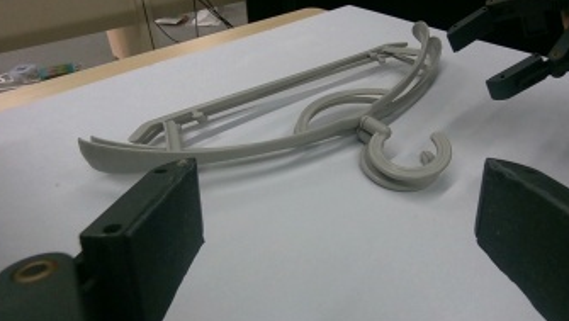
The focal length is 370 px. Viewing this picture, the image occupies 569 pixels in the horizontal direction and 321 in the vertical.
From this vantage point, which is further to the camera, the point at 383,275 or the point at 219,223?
the point at 219,223

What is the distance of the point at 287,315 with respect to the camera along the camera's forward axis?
20.6 centimetres

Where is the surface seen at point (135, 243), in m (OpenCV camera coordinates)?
(-0.027, 0.015, 0.069)

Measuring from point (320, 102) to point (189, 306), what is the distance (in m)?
0.220

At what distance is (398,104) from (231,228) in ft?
0.715

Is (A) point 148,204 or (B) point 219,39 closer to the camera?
(A) point 148,204

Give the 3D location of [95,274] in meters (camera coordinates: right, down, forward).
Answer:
(-0.034, 0.020, 0.069)

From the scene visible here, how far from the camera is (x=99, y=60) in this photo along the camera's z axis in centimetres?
209.8

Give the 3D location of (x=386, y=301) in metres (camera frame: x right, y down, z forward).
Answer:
(0.059, 0.081, 0.211)

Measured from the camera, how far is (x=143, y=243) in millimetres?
72

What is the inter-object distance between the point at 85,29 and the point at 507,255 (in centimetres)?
177.0

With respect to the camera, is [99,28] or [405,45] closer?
[405,45]

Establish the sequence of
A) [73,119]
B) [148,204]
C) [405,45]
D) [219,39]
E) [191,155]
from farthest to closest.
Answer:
[219,39]
[405,45]
[73,119]
[191,155]
[148,204]

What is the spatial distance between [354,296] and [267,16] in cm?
148.3

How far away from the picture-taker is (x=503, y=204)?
0.281 feet

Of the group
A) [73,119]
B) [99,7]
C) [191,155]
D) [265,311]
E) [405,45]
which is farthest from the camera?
[99,7]

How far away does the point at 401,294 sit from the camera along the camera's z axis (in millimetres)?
213

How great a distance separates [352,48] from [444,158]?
283 millimetres

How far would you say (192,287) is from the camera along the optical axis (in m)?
0.221

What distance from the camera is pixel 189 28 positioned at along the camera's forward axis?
92.29 inches

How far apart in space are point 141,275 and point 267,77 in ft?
1.295

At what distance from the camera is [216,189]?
28.9 cm

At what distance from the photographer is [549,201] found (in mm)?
71
